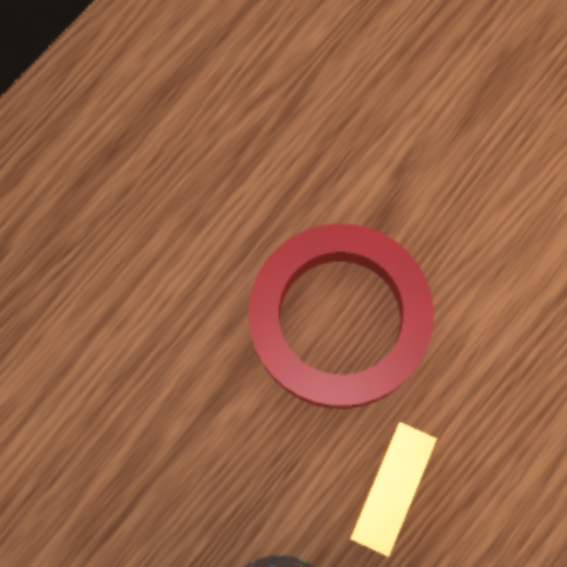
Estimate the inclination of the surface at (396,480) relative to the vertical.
roughly 90 degrees
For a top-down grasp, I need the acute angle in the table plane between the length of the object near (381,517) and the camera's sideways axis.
roughly 65 degrees
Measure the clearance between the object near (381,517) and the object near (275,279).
roughly 18 millimetres
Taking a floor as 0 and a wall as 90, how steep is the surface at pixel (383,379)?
roughly 0 degrees
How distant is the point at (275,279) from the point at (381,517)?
roughly 154 millimetres
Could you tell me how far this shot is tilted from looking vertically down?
roughly 13 degrees
